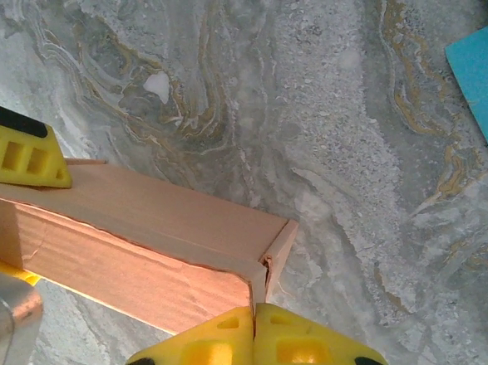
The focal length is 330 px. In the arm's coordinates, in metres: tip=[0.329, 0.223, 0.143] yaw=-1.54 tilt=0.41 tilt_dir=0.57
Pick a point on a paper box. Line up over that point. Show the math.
Paper box: at (172, 256)
Where the gripper would land: (293, 236)
Offset right in the image ≈ -0.029 m
Offset up in the image ≈ 0.016 m (as if seen from straight overhead; perspective puts the point's pixel below the landing spot)
Image right, in the arm's axes = (cos(yaw), sin(yaw)) = (cos(-1.54), sin(-1.54)) = (0.031, -1.000)
Image up, in the arm's axes = (-sin(yaw), cos(yaw)) = (1.000, 0.031)
Move = offset right × image right + offset up × image up = -0.029 × (0.031, -1.000) + 0.016 × (1.000, 0.031) = (0.015, 0.029) m
Goal = tip + move = (0.329, 0.223) + (0.015, 0.029) = (0.344, 0.252) m
Distance to move = √(0.015² + 0.029²) = 0.033 m
Already lined up (within 0.02 m)? 0.033 ≥ 0.02, so no
